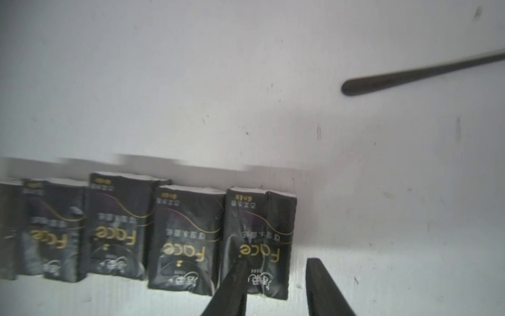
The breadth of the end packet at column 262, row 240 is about 4.1 cm.
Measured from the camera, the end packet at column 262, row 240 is 10.6 cm away.
